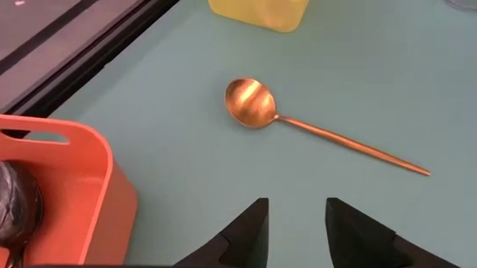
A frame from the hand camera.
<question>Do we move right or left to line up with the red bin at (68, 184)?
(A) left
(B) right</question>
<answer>A</answer>
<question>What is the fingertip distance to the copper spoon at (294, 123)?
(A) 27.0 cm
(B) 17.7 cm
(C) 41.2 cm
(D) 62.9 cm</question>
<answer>B</answer>
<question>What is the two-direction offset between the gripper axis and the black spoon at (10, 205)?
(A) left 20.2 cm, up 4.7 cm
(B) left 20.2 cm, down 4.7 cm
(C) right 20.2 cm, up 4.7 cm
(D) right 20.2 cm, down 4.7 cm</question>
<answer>B</answer>
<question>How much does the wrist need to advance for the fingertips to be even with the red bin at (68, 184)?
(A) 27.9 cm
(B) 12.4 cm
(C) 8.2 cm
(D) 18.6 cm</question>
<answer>B</answer>
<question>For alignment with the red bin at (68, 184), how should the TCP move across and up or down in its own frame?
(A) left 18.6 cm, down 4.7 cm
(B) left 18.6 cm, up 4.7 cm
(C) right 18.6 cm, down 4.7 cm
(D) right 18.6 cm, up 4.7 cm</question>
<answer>A</answer>
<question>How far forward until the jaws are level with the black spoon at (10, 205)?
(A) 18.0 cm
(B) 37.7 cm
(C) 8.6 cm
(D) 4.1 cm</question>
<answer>C</answer>
